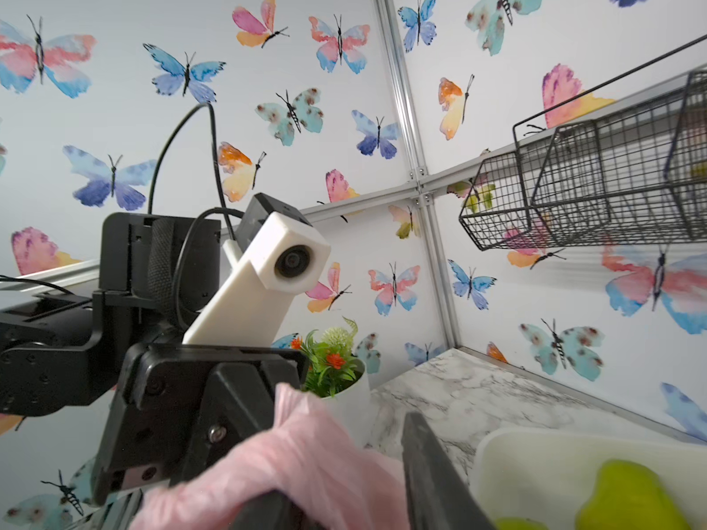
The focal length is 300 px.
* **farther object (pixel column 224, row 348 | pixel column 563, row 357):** pixel column 563, row 357
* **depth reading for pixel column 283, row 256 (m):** 0.13
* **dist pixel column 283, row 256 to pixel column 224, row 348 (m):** 0.05
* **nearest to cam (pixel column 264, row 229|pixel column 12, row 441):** pixel column 264, row 229
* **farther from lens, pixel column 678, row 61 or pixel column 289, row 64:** pixel column 289, row 64
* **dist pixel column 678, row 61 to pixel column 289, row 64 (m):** 0.62
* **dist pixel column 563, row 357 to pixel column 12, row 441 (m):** 0.93
